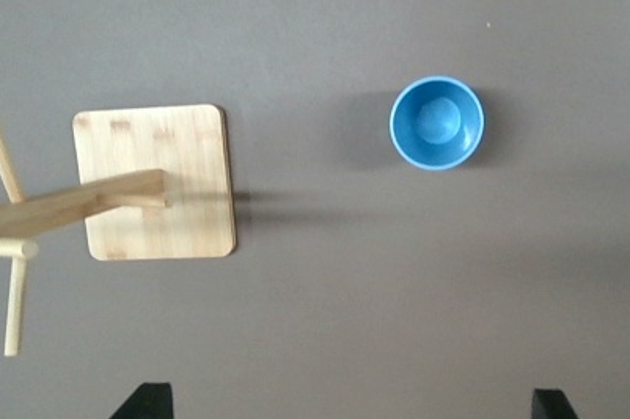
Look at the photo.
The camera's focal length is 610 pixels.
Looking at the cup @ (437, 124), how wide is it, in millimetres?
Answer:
87 millimetres
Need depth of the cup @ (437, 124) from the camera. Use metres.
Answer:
0.608 metres
